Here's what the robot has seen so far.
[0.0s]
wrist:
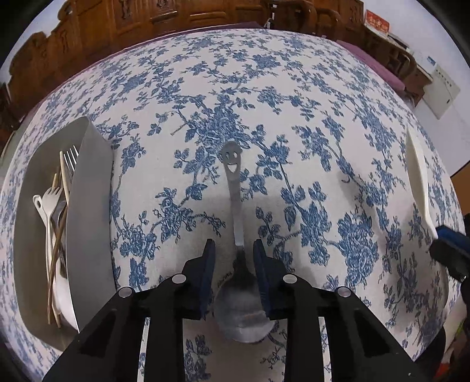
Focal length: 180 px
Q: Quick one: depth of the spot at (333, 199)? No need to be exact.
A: About 14 cm.
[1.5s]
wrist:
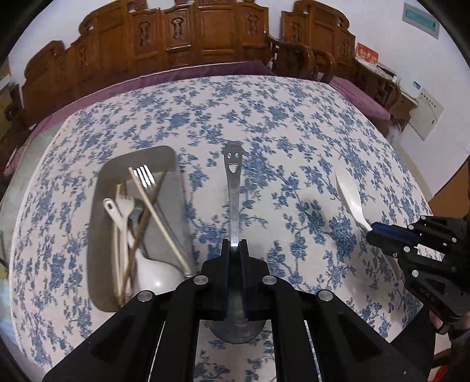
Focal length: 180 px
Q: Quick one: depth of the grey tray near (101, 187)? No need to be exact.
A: Roughly 21 cm.
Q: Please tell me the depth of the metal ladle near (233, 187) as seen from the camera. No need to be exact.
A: I'd say 13 cm.
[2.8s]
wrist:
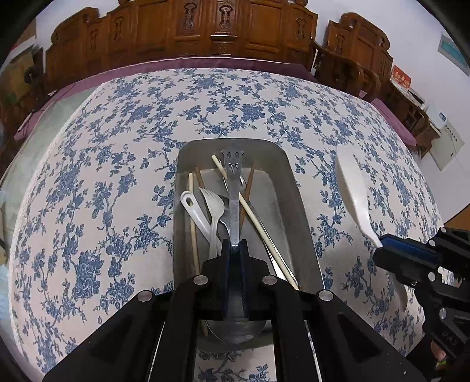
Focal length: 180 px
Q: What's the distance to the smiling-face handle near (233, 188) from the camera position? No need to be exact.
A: About 13 cm.
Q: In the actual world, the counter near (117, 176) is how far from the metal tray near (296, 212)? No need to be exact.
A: It comes to 25 cm.
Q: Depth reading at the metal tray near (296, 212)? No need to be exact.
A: I'd say 18 cm.
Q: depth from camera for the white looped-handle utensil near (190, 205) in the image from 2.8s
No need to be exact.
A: That's 19 cm.
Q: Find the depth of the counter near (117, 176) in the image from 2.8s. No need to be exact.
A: It's roughly 22 cm from the lens.
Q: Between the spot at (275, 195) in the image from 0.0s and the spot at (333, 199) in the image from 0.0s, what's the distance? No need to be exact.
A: 5 cm or so.
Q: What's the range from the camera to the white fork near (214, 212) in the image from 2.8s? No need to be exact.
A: 19 cm or so.
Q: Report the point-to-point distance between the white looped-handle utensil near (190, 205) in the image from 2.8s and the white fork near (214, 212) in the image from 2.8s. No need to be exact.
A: About 3 cm apart.
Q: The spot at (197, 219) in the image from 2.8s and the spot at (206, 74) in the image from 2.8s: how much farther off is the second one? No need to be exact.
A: About 23 cm further away.
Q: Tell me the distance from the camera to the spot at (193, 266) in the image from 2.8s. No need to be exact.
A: The camera is 18 cm from the spot at (193, 266) in the image from 2.8s.
